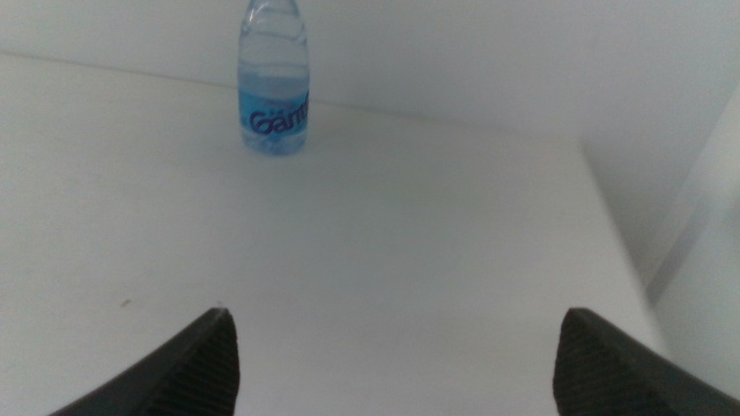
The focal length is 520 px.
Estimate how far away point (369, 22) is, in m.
0.582
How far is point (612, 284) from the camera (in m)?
0.428
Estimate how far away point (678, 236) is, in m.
0.663
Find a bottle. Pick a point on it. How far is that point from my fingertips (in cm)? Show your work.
Where the fingertips would meet: at (398, 346), depth ≈ 11.9 cm
Bottle: at (273, 50), depth ≈ 45.8 cm
Ahead = object depth - fingertip depth = 45.8 - 11.9 = 33.9 cm
Right of the fingertips ≈ -9.1 cm
Down from the fingertips ≈ -16.9 cm
Total distance = √(ahead² + right² + down²) = √(33.9² + (-9.1)² + (-16.9)²) = 39.0 cm
